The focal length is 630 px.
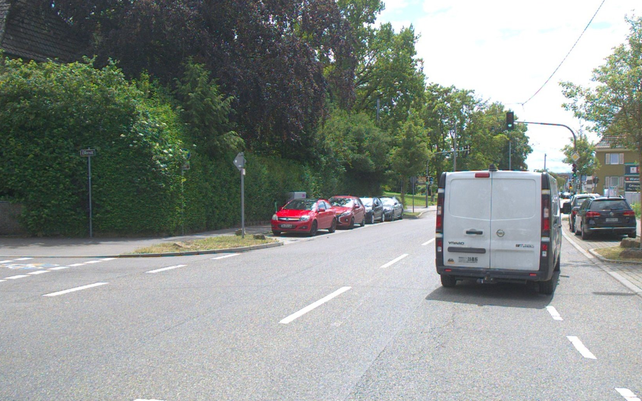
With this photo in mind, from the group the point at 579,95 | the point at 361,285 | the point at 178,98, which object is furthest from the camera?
the point at 178,98

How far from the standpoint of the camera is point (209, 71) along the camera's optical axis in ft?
87.3

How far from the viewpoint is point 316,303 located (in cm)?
884

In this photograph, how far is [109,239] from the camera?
21.1 m

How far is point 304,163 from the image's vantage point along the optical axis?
38.3 m

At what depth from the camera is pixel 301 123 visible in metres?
34.2

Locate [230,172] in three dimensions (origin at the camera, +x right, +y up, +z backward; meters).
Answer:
(-3.88, 1.15, -27.01)

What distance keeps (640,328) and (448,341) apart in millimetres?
2588

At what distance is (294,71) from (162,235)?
9.47 metres

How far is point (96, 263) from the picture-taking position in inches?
610

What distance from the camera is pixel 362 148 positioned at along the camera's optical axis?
144 feet

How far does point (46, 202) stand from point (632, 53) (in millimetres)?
18077

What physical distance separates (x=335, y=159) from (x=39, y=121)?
21.2 meters

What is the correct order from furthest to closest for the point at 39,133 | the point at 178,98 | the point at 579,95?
the point at 178,98, the point at 39,133, the point at 579,95

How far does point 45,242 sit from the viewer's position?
1990 centimetres

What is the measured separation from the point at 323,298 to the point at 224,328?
7.52 ft

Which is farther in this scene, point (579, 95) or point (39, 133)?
point (39, 133)

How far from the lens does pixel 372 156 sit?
4472 cm

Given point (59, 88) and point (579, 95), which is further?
point (59, 88)

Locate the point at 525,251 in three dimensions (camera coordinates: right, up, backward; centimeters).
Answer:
(313, -75, -953)

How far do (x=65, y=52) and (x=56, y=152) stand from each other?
11.9 m

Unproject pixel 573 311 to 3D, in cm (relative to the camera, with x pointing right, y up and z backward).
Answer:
(350, -147, -860)
